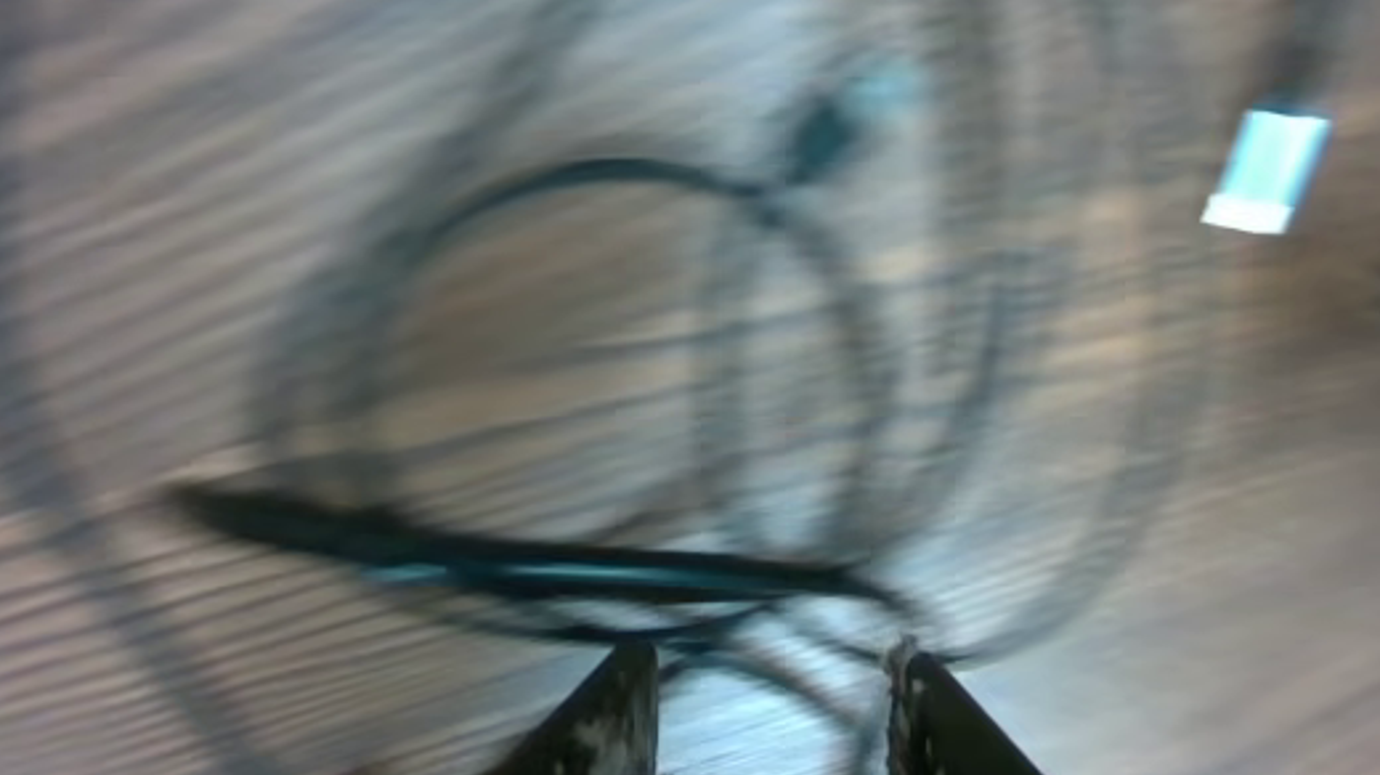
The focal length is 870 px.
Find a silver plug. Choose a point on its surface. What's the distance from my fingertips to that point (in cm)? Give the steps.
Where the fingertips would meet: at (779, 692), depth: about 9.5 cm
Silver plug: at (1264, 168), depth: about 20.9 cm
Ahead = object depth - fingertip depth = 20.9 - 9.5 = 11.4 cm
Right of the fingertips: about 11.7 cm
Down from the fingertips: about -8.7 cm
Total distance = sqrt(ahead^2 + right^2 + down^2) = sqrt(11.4^2 + 11.7^2 + (-8.7)^2) = 18.5 cm
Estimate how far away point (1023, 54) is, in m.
0.19
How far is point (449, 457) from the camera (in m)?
0.20
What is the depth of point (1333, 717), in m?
0.26
